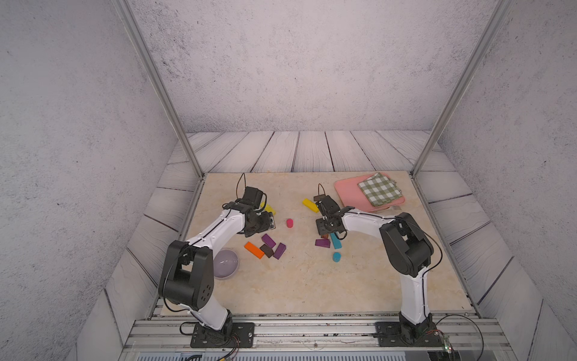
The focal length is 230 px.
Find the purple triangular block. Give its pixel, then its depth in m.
(267, 240), 0.973 m
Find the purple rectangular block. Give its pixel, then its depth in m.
(280, 250), 0.936 m
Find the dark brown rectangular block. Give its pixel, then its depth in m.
(267, 251), 0.932 m
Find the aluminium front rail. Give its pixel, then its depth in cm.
(468, 335), 75.5 cm
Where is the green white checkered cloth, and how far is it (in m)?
(380, 190), 1.139 m
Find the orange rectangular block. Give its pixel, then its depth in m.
(249, 246), 0.960 m
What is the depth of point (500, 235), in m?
0.758
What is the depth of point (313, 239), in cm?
97.7
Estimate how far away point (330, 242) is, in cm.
97.1
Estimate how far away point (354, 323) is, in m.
0.778
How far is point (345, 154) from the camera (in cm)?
118.6
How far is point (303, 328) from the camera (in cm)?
77.0
